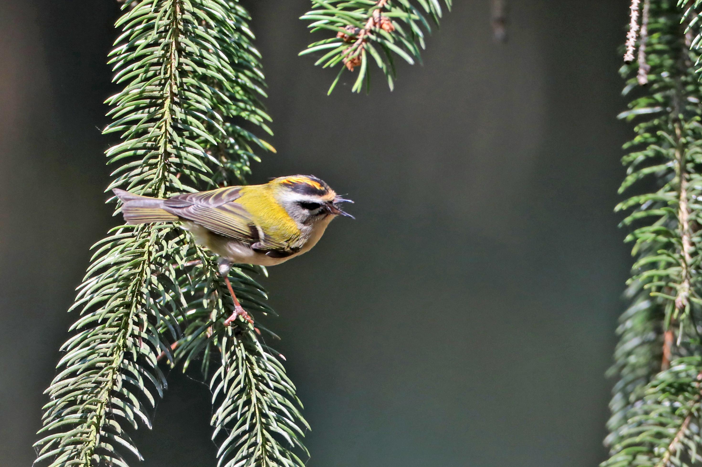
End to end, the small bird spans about 8 cm.
